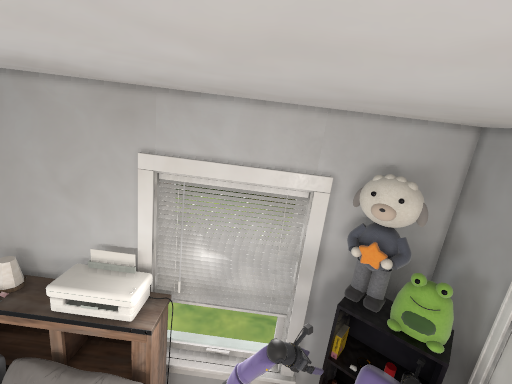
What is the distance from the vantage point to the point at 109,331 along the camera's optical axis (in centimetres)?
123.1

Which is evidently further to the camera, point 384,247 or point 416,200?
point 384,247

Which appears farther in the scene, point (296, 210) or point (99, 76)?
point (296, 210)

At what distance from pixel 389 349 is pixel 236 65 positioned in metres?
1.475

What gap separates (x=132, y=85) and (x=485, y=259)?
164.6 cm

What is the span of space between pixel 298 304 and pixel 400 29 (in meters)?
1.436

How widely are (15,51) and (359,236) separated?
1.272 metres

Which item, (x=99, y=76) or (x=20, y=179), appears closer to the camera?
(x=99, y=76)

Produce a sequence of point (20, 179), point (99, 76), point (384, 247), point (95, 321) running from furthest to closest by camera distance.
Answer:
point (20, 179)
point (95, 321)
point (384, 247)
point (99, 76)

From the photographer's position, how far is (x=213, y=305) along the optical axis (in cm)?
149.4

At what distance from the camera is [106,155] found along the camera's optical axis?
4.226ft

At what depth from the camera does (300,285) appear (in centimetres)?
140.2

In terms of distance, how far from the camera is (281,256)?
55.42 inches

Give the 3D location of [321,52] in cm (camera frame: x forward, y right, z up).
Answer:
(28.3, 6.9, 14.7)

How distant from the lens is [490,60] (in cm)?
24.0

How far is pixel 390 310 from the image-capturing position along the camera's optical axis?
120.3 cm

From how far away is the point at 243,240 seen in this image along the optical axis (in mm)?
1385

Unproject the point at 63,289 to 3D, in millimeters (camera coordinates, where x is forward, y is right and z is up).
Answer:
(1197, -857, -434)

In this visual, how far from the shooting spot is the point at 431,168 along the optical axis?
1.228 meters

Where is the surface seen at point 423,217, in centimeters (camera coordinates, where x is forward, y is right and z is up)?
(103.3, 64.3, -9.8)

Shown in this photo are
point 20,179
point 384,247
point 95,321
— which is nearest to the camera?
point 384,247

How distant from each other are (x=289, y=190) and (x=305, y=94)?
2.042 feet

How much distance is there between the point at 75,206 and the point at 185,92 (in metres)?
0.813
